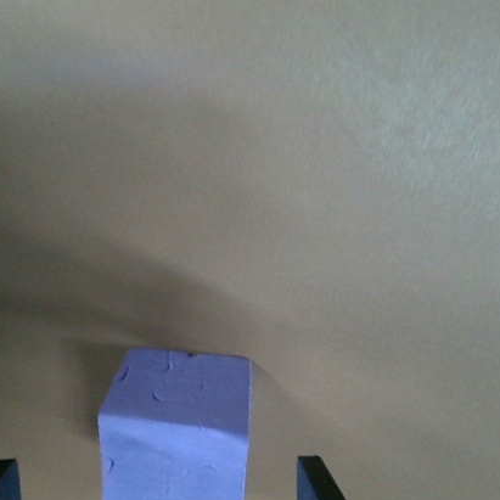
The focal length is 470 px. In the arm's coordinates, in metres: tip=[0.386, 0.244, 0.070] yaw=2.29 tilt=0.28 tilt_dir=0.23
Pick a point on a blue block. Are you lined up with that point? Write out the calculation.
Blue block: at (175, 410)
Where the gripper would land: (168, 431)
Error right in the image ~ 0.002 m
Error up in the image ~ 0.004 m
Image right, in the arm's axes = (cos(yaw), sin(yaw)) = (cos(2.29), sin(2.29)) = (-0.659, 0.752)
Image up, in the arm's axes = (-sin(yaw), cos(yaw)) = (-0.752, -0.659)
Move = error right * image right + error up * image up = 0.002 * (-0.659, 0.752) + 0.004 * (-0.752, -0.659) = (-0.004, -0.001) m
Goal = tip + move = (0.386, 0.244) + (-0.004, -0.001) = (0.382, 0.243) m
Distance to move = sqrt((-0.004)**2 + (-0.001)**2) = 0.004 m
Lined up (within 0.02 m)? 0.004 < 0.02, so yes
